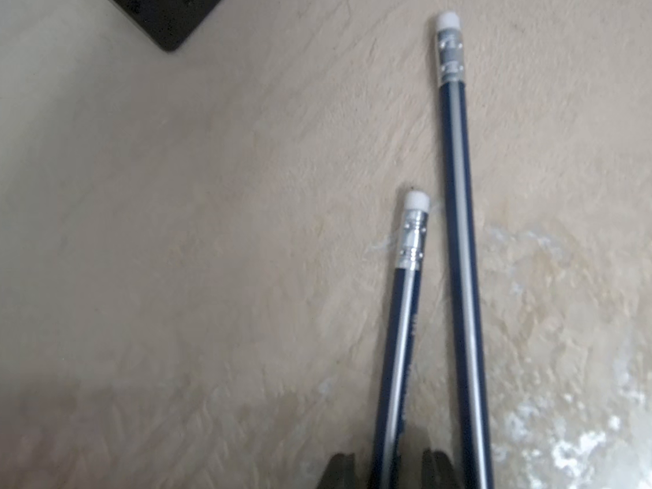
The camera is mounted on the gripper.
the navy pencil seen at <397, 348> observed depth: 87 millimetres.
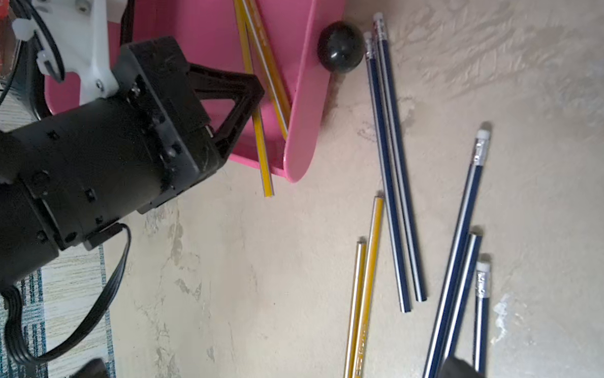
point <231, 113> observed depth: 221 millimetres.
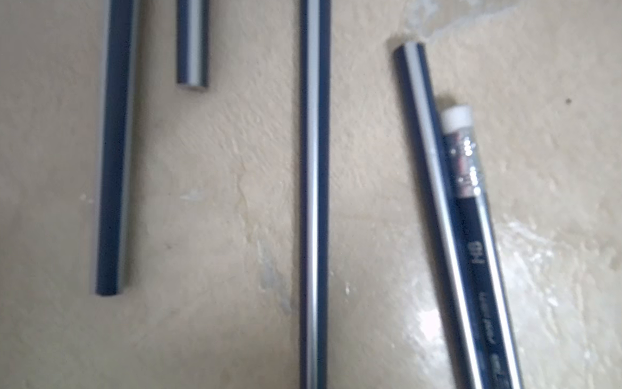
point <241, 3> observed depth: 81 millimetres.
